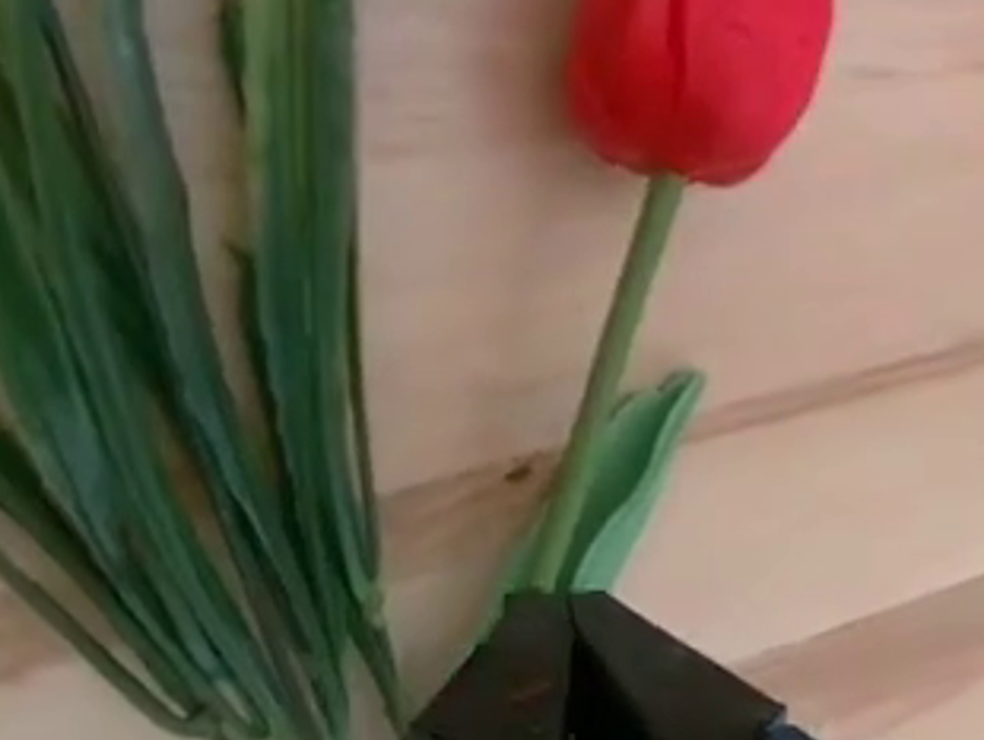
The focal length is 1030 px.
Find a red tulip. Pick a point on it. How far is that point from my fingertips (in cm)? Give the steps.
Where the fingertips would meet: at (558, 644), depth ~ 11.0 cm
Red tulip: at (703, 20), depth ~ 13.1 cm
Forward = object depth - fingertip depth = 13.1 - 11.0 = 2.1 cm
Right of the fingertips ~ 2.1 cm
Down from the fingertips ~ -7.6 cm
Distance = sqrt(forward**2 + right**2 + down**2) = sqrt(2.1**2 + 2.1**2 + (-7.6)**2) = 8.2 cm
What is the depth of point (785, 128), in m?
0.14
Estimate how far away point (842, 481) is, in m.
0.19
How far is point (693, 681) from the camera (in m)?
0.08
